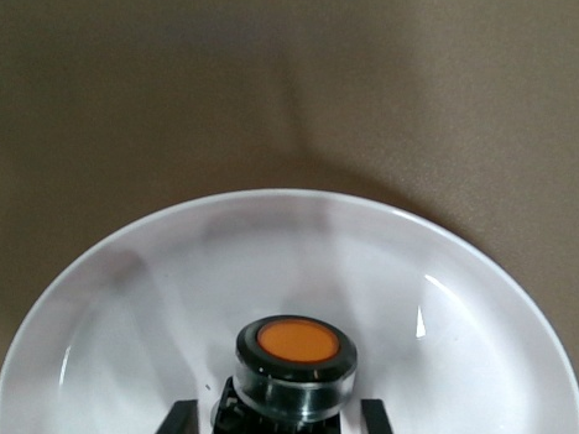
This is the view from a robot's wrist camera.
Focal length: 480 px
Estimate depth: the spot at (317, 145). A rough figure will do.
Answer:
14 cm
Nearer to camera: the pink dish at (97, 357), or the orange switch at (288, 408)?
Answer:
The orange switch
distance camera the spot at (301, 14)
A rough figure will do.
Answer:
13 cm
